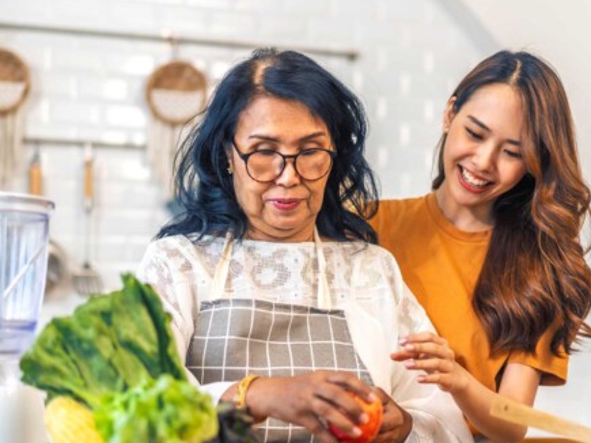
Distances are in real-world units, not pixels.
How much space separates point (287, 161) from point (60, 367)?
0.80 metres

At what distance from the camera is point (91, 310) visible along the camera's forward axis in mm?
1208

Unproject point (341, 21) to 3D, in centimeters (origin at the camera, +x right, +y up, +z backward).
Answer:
(17, 72, -443)

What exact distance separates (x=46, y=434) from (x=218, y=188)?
0.63 m

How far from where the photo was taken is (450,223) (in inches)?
100

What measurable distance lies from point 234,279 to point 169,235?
188 millimetres

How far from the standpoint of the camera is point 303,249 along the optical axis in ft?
6.77

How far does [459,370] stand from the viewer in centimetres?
181

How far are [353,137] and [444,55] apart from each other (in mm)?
2232

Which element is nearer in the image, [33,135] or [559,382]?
[559,382]

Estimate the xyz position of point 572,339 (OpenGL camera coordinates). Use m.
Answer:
(0.54, -0.23, -2.37)

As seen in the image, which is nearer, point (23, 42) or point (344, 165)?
point (344, 165)

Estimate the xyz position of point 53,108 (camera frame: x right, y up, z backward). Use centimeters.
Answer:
(-82, 38, -419)

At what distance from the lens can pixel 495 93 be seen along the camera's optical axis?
2385mm

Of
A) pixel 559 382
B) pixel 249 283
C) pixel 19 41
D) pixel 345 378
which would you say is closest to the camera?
pixel 345 378

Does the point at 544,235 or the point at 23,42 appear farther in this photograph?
the point at 23,42

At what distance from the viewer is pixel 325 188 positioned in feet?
7.07

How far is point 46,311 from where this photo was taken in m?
4.11

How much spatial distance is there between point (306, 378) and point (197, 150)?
2.49 feet

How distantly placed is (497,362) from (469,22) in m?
2.28

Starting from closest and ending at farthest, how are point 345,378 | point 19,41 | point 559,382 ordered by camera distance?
point 345,378
point 559,382
point 19,41

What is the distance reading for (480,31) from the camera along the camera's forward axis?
14.3 ft

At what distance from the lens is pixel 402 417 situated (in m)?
1.67
